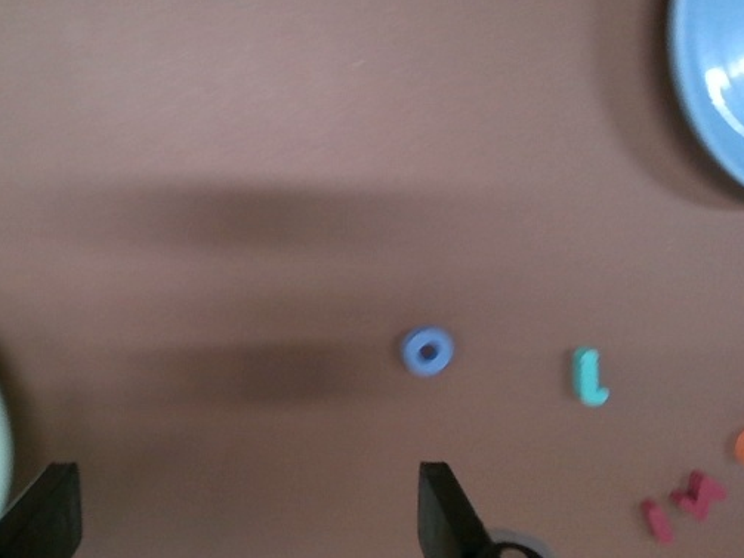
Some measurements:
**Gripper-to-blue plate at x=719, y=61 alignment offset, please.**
Needs 22.4 cm to the right and 14.9 cm up to point at the blue plate at x=719, y=61.

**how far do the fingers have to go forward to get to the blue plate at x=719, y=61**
13.1 cm in the pointing direction.

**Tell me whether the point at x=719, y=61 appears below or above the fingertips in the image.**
The point at x=719, y=61 appears above the fingertips in the image.

